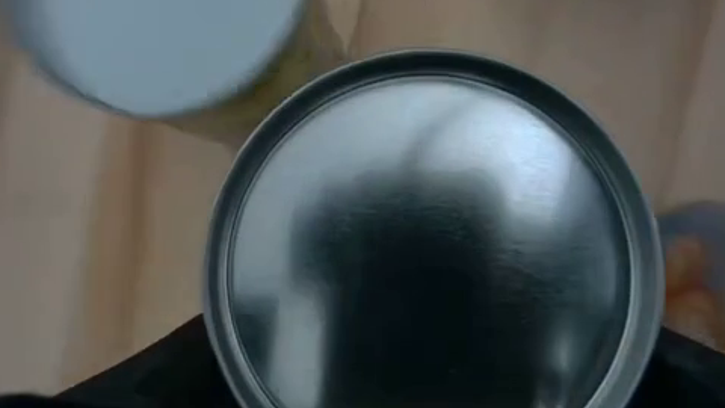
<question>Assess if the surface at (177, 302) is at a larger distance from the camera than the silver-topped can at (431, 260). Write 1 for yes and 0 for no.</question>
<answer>1</answer>
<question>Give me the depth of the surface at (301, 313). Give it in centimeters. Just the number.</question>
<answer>7.1</answer>
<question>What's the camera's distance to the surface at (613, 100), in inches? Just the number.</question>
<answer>7.9</answer>
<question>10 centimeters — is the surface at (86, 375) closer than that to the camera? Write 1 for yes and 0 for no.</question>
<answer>0</answer>
